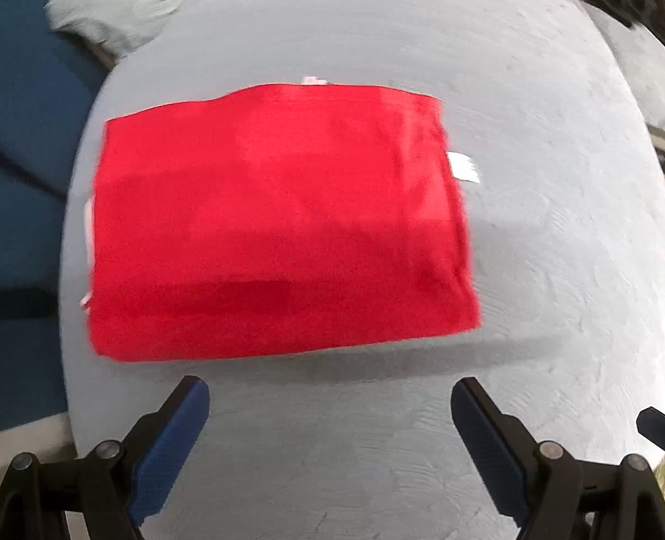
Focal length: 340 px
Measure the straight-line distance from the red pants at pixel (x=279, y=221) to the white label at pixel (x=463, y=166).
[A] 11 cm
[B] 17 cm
B

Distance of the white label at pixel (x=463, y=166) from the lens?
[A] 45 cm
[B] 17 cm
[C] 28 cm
C

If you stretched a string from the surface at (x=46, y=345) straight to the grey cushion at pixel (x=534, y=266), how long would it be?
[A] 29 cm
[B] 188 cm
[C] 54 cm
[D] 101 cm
C

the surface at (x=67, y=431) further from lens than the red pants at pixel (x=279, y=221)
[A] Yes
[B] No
A

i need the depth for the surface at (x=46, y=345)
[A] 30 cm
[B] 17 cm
A

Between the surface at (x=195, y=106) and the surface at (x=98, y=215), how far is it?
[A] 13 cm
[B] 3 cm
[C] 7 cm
A

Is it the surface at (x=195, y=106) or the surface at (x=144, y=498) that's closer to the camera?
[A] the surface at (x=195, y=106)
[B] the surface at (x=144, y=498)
B

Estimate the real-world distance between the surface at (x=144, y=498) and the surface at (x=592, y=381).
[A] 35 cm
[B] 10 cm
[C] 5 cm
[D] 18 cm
A

